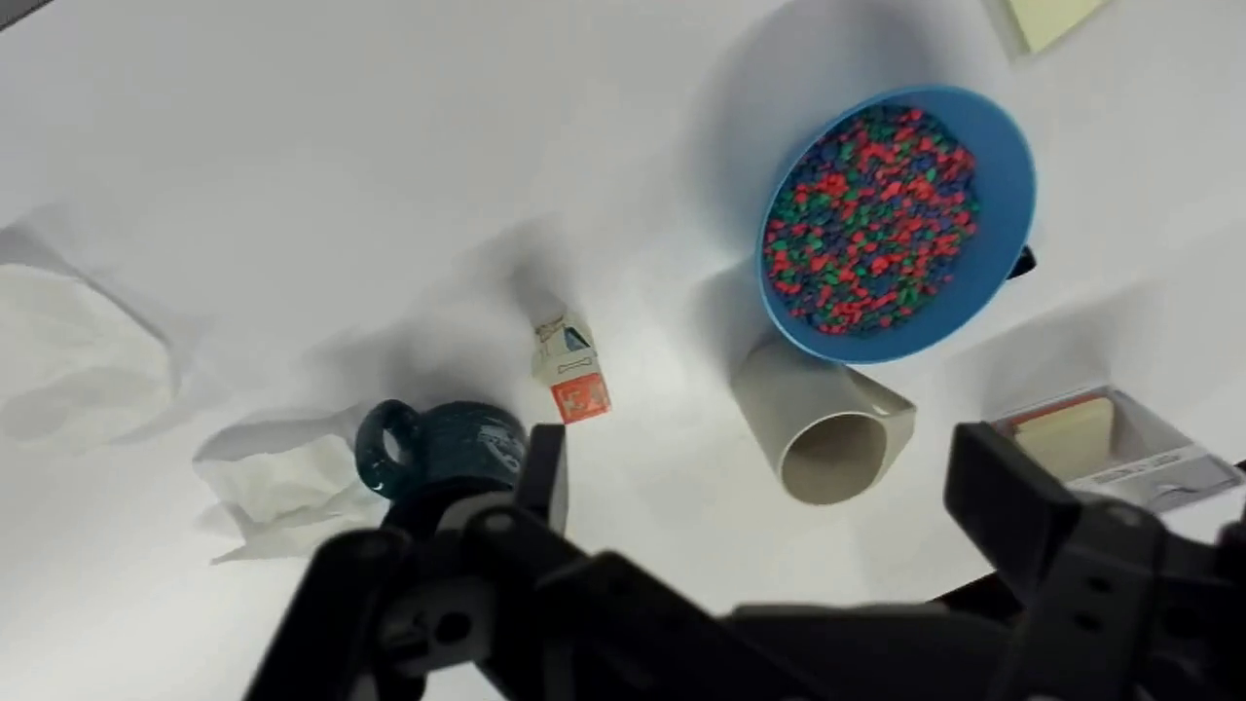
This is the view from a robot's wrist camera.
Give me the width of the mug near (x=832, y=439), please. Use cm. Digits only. 12.4
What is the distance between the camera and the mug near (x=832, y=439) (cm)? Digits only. 52.2
